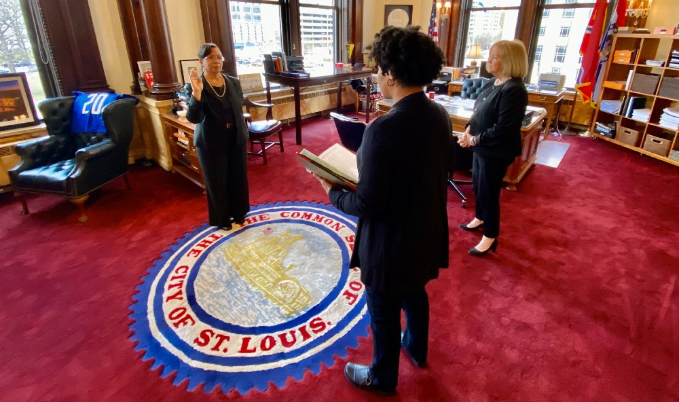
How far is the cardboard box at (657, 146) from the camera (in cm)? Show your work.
Edge pixels: (644, 141), (670, 149)
Real size ≈ 33.5 cm
Size in the image = √((670 - 644)² + (149 - 141)²) = 27 px
Focal length ≈ 370 px
Distance = focal length × real size / size in the image = 370 × 33.5 / 27 = 459.1 cm
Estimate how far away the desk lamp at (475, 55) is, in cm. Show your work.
Edge pixels: (479, 44), (470, 65)
Real size ≈ 36.1 cm
Size in the image = √((479 - 470)² + (65 - 44)²) = 23 px
Distance = focal length × real size / size in the image = 370 × 36.1 / 23 = 580.7 cm
